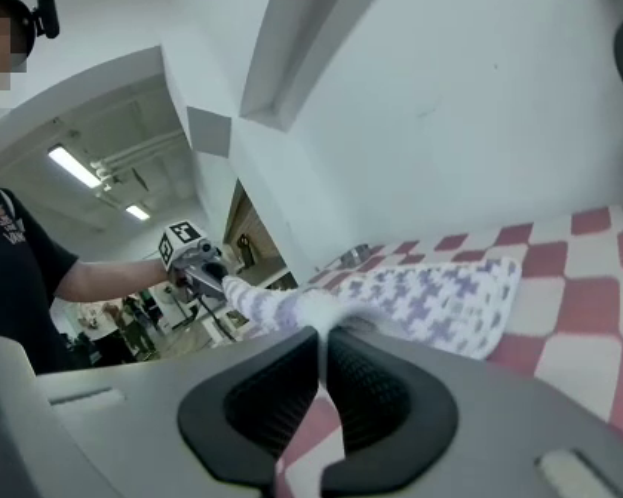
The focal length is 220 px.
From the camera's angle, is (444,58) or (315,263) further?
(315,263)

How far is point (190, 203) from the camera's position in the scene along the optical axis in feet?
16.635

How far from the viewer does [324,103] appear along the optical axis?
2.043ft

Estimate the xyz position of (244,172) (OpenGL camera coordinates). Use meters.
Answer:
(-0.346, 0.380, -1.065)

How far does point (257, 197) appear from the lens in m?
1.084

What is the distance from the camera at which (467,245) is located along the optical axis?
39.5 centimetres

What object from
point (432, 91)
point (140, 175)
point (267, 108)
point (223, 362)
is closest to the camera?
point (223, 362)

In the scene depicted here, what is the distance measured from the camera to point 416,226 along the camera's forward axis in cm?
60.9

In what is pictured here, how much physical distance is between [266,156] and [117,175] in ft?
11.427

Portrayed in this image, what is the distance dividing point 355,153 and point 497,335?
0.606m

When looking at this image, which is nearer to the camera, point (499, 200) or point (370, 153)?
point (499, 200)

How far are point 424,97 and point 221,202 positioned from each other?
2608mm

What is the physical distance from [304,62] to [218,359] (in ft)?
2.674

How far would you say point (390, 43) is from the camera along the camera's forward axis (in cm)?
35.7

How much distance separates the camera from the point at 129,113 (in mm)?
2084

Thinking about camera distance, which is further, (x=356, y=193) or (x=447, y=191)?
(x=356, y=193)

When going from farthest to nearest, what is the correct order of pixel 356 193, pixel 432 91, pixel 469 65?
pixel 356 193 > pixel 432 91 > pixel 469 65

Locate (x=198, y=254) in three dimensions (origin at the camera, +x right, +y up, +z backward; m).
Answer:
(-0.231, -0.014, -0.433)

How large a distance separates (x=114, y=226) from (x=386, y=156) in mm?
6087

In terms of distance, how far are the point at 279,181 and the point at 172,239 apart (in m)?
0.569

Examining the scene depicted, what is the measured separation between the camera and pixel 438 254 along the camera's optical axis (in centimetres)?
44.2

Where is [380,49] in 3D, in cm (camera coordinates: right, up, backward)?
(15.9, 46.0, -38.4)

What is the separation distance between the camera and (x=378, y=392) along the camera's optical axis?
7.6 cm
